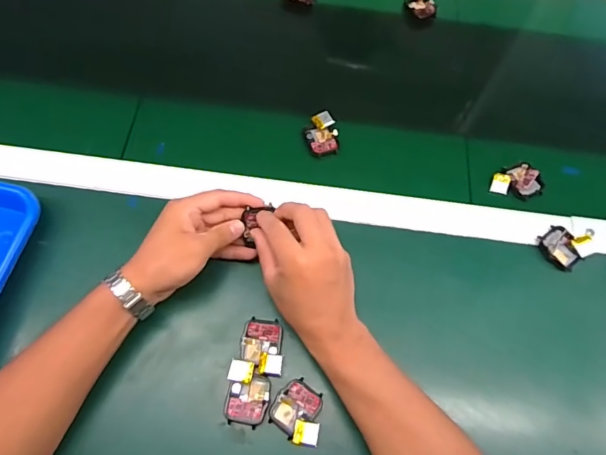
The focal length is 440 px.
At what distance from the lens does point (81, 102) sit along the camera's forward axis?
0.637 meters

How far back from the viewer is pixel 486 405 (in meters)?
0.439

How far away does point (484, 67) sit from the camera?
38.06 inches

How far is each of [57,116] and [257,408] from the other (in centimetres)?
49.3

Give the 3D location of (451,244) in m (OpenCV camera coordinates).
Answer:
(0.162, 0.018, 0.480)

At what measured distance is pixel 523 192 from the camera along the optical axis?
0.511 meters

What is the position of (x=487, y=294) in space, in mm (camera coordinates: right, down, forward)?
(198, 72, 473)

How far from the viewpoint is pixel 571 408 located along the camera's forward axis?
0.429m

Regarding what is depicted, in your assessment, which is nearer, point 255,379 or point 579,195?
point 255,379

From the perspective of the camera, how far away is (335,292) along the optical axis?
15.09 inches

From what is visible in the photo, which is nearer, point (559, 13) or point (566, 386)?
point (566, 386)

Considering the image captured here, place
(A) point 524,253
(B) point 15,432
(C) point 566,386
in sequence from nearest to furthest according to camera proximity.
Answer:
(B) point 15,432, (C) point 566,386, (A) point 524,253

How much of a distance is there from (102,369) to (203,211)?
0.547 ft

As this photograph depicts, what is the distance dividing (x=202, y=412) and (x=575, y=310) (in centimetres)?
39.0

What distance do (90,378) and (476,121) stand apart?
86.4cm

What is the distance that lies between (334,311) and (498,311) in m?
0.201

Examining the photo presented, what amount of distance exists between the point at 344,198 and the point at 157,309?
0.764 ft

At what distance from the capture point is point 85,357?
1.238 ft

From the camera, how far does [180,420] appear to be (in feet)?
1.310

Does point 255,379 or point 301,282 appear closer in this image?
point 301,282

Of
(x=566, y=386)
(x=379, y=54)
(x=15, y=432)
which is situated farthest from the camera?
(x=379, y=54)

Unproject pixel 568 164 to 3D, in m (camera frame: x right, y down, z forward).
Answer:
(0.319, -0.075, 0.531)

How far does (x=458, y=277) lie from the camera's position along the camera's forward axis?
0.478 metres
